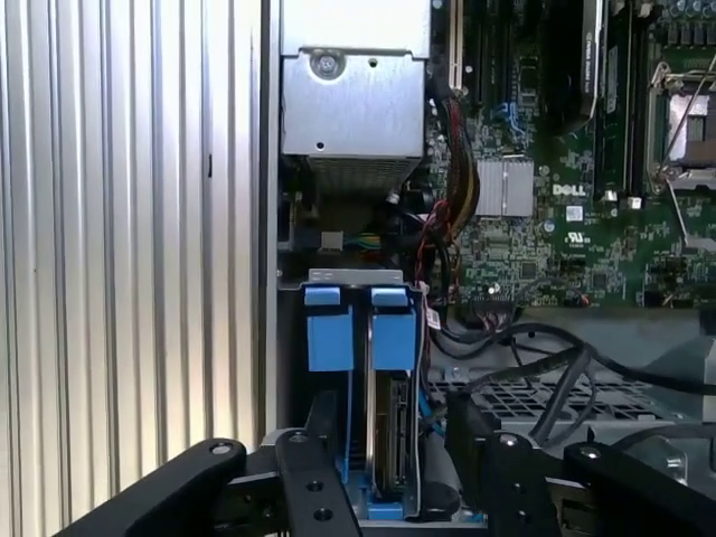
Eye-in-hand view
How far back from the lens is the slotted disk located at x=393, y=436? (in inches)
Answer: 8.6
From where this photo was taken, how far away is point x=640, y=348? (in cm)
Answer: 36.6
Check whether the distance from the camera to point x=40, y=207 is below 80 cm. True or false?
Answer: True.
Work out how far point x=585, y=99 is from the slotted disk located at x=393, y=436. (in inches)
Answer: 9.2
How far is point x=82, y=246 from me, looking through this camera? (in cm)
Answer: 36.1
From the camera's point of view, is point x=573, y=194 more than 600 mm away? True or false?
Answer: False.
